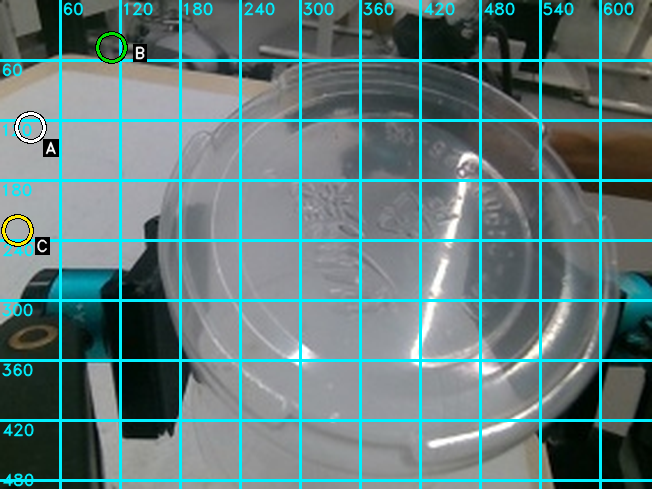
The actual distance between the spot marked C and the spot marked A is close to 18.2cm.
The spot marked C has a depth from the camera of 33.1cm.
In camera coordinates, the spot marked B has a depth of 237.6cm.
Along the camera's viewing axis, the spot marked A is 46.2cm out.
